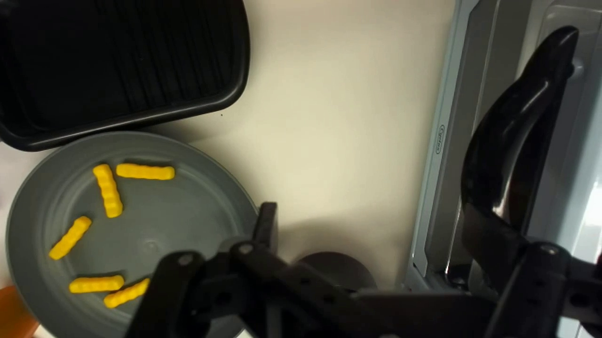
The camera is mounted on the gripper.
[request] what is distance of the spot at (x=78, y=37) to the camera
Report lengths in millimetres. Answer in a sentence.
[reply] The spot at (x=78, y=37) sits about 325 mm away.
[request] Find the handle. Give the pixel, then the depth in millimetres.
[reply] (x=503, y=135), 171 mm
